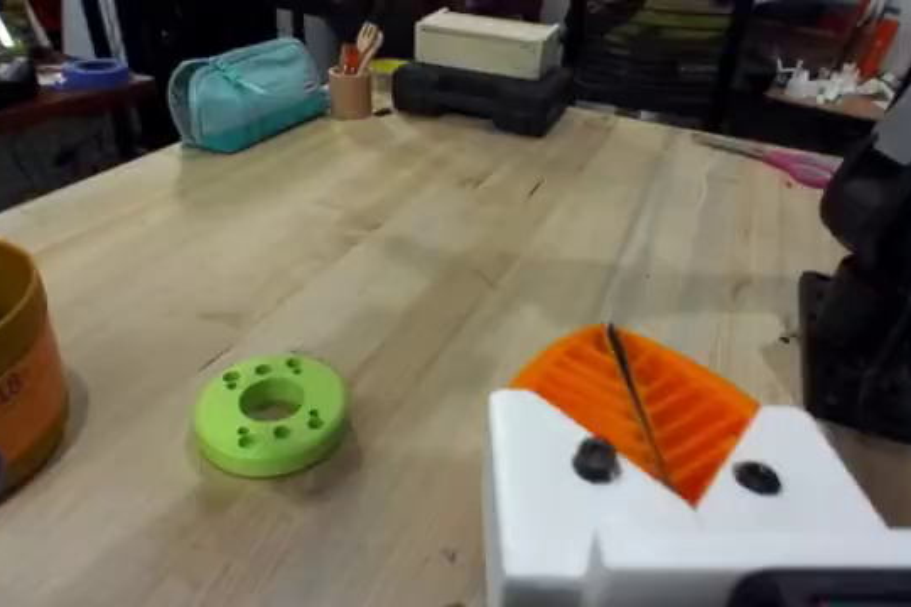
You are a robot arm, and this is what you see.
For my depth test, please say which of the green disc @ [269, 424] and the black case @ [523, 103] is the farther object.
The black case is the farther one.
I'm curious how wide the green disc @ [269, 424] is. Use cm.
Best guess: 8.4 centimeters.
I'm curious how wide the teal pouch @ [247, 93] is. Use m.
That'd be about 0.109 meters.
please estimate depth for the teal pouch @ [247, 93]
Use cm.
Roughly 71.4 centimeters from the viewpoint.
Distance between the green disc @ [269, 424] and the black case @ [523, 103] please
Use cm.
Around 61.9 centimeters, point to point.
